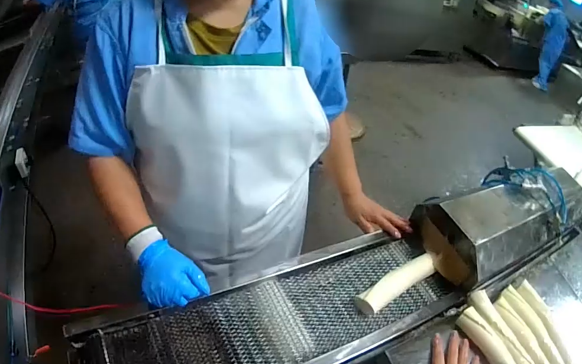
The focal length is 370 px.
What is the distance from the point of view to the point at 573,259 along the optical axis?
83.1cm

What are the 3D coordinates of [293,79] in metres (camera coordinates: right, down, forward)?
(0.005, -0.167, 0.578)

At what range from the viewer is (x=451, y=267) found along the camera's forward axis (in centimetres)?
68.0

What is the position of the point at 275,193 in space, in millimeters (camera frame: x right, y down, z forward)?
(-27, 21, 644)

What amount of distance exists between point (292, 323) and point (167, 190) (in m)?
0.317

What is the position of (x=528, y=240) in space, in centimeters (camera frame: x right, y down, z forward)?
(58.1, 11.6, 73.9)

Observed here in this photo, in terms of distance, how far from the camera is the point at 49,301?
5.246 ft

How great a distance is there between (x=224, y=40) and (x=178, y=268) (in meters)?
0.375

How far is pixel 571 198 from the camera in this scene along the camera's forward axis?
868 millimetres

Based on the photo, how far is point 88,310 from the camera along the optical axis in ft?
1.993

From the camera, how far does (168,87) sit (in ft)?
1.661

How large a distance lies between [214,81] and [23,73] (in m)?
1.517

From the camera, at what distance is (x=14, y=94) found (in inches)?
46.20

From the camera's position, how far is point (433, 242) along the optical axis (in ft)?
2.362

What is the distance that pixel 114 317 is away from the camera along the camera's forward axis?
1.932 feet
